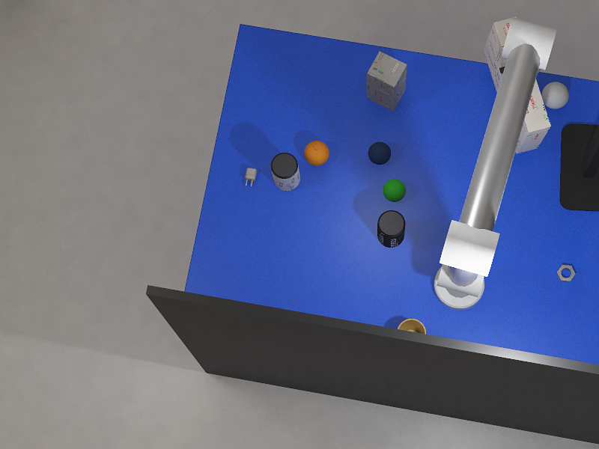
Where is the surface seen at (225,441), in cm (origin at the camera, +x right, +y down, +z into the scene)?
(-21.4, 63.1, 434.9)

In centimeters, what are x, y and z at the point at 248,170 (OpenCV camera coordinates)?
(-12.7, -13.4, 371.3)

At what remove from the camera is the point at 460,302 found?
11.798ft

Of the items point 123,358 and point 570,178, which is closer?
point 570,178

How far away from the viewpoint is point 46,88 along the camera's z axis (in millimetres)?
4633

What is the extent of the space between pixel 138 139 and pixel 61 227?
1.165ft

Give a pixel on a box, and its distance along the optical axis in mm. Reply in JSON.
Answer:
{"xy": [386, 81], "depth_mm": 3575}

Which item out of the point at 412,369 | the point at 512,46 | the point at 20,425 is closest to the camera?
the point at 512,46

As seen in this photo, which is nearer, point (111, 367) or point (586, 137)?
point (586, 137)

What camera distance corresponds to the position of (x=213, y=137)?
179.93 inches

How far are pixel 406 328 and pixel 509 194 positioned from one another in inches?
16.78

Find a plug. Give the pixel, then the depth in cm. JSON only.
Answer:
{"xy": [250, 175], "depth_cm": 370.9}

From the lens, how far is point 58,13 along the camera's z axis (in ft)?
15.39

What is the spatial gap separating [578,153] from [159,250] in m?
1.39

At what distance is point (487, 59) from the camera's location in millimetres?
3691

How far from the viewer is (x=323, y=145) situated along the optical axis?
3691 mm

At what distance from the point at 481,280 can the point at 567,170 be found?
1.426ft

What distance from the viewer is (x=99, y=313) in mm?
4457

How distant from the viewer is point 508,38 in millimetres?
3219
